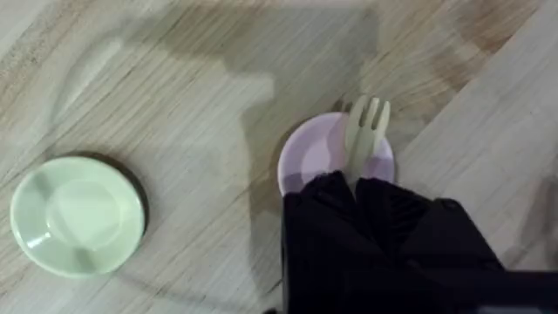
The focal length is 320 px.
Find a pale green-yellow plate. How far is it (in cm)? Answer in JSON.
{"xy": [78, 215], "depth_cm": 20.3}
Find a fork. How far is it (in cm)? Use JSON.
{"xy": [364, 132], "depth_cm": 20.5}
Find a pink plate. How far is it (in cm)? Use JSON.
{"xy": [304, 153], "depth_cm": 21.1}
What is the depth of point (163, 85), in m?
0.20
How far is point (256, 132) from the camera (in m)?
0.21
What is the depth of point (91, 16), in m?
0.19
